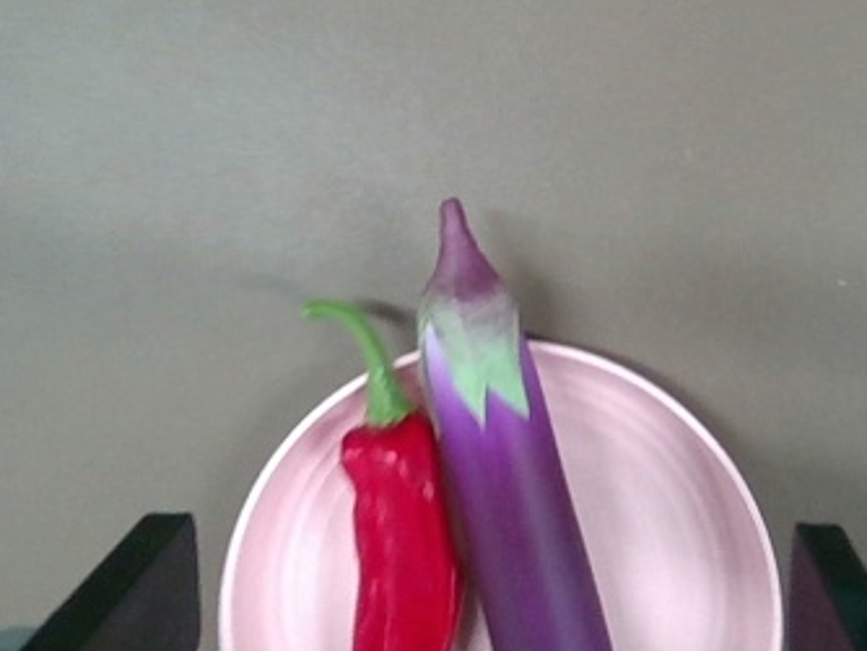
Operator: Along the tool's pointing axis, how far past the tip is the eggplant at [525, 551] (inches)? Answer in a sentence.
Robot: In the gripper's forward direction, the gap from the tips to the eggplant at [525, 551] measures 6.1in.
Operator: From fingertips to the chili at [398, 603], what's the distance (inches)? Answer in a sentence.
Robot: The Euclidean distance from the gripper fingertips to the chili at [398, 603] is 7.9in.
Operator: hand lined up w/ the eggplant at [525, 551] to within 1in?
Robot: no
